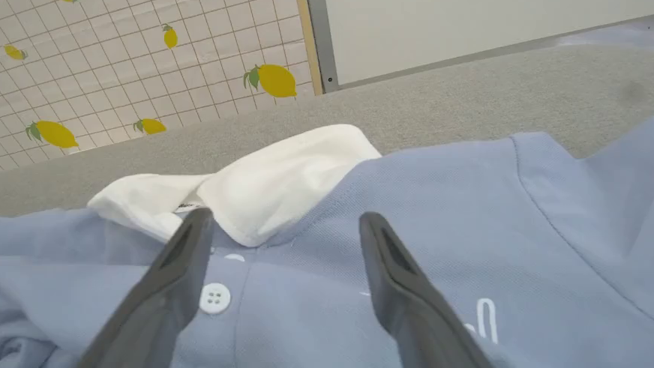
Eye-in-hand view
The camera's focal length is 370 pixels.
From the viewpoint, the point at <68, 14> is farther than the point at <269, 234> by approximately 531 millimetres.
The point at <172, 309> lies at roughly 76 millimetres from the camera.
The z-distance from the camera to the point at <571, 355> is 144 millimetres.
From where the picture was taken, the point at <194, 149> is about 332 millimetres away.
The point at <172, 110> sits 878 millimetres from the camera.
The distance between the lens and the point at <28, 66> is 763 millimetres.
